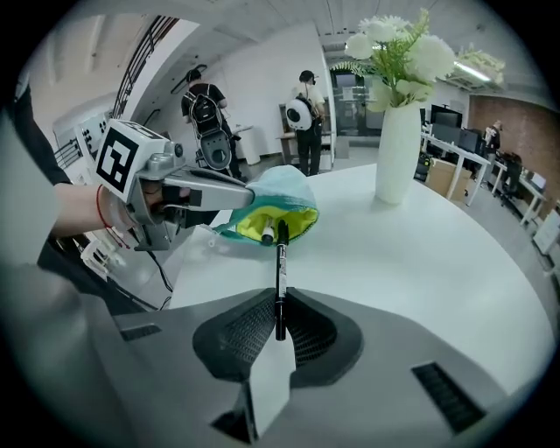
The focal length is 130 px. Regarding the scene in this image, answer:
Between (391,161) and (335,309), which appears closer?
(335,309)

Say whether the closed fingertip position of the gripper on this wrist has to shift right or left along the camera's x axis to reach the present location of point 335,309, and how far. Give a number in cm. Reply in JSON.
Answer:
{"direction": "right", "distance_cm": 4.0}

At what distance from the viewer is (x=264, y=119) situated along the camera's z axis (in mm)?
2243

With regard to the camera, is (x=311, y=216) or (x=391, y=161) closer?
(x=311, y=216)

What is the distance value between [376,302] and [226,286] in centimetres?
18.3

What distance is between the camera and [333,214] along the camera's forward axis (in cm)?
22.9

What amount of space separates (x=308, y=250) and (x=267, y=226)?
0.221 ft

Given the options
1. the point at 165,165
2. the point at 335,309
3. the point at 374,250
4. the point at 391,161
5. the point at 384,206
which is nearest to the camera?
the point at 335,309

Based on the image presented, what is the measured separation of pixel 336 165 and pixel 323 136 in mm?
824

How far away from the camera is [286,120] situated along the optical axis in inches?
83.84

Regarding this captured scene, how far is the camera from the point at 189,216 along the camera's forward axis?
6.90 inches

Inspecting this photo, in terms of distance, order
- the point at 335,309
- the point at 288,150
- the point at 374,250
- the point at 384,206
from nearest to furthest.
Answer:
1. the point at 335,309
2. the point at 374,250
3. the point at 384,206
4. the point at 288,150

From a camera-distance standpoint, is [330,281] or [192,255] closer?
[330,281]

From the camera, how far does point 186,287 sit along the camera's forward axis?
16.6cm

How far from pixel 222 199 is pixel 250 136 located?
280.2 centimetres

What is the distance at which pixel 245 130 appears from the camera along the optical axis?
221.5cm

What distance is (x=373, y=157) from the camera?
2651mm

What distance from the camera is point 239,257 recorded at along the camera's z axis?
19.6 centimetres

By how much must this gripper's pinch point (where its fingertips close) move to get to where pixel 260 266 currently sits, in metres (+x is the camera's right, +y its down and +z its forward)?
(-0.021, 0.007, 0.070)

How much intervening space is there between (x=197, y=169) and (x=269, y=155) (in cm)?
305.6

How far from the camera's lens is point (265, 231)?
169 mm

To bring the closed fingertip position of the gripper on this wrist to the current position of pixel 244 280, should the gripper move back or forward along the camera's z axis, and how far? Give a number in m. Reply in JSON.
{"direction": "forward", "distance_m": 0.058}

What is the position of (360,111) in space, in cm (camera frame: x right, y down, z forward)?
(241.4, -341.3, 294.8)

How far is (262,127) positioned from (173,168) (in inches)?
116.15

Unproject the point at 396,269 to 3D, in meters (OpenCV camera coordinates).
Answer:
(0.144, 0.058, 0.128)

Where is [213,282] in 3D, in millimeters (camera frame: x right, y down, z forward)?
(-97, 84, 169)

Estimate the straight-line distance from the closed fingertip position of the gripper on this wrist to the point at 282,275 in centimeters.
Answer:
1.4
